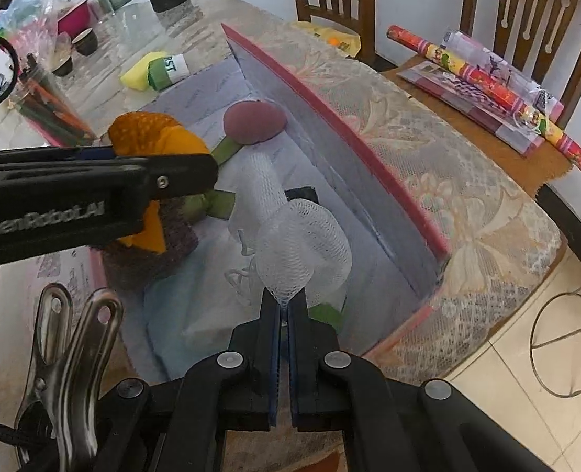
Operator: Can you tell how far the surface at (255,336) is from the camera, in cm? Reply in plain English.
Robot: The range from the camera to the surface at (255,336) is 9.2 centimetres.
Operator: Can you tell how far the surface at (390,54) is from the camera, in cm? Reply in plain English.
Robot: The range from the camera to the surface at (390,54) is 112.5 centimetres.
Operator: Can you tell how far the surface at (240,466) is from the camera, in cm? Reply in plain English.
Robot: The range from the camera to the surface at (240,466) is 16.3 centimetres.
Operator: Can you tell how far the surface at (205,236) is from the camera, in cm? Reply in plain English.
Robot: The range from the camera to the surface at (205,236) is 23.0 centimetres.
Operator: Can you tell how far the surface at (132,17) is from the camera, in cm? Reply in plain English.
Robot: The range from the camera to the surface at (132,17) is 63.8 centimetres.
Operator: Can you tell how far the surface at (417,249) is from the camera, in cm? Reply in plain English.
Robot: The range from the camera to the surface at (417,249) is 14.0 centimetres.
